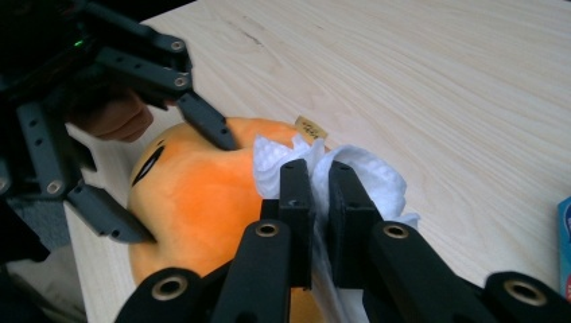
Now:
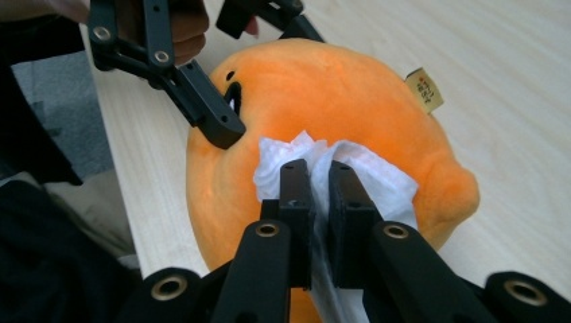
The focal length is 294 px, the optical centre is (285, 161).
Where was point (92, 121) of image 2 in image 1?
hidden
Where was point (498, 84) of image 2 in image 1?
[424, 122]
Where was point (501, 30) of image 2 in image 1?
[422, 74]
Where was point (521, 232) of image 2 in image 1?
[453, 259]
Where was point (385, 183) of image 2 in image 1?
moved
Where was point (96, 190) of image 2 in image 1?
[59, 265]
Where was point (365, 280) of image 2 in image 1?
on the gripper
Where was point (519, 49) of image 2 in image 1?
[438, 90]
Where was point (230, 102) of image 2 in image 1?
moved
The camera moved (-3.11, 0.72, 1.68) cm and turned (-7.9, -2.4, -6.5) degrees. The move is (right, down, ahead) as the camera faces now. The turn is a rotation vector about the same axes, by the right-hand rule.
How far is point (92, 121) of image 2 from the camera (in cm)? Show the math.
Same point in image 1: hidden, so can't triangulate
Depth ≈ 116.4 cm
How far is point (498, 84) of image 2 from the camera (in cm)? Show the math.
Same point in image 1: (424, 122)
Lens distortion: small
Corrected for the turn = (424, 122) rotated by (7.9, 2.4, 6.5) degrees = (449, 96)
Parallax in x = 449 − 498 = -49 px
Pixels from centre = 449 − 285 = 164 px
Depth = (focal length × move right − pixels from centre × move ahead) / parallax = (294 × (-3.11) − 164 × 1.68) / (-49) = (-914.34 − 275.52) / (-49) = -1189.86 / (-49) = 24.3 cm
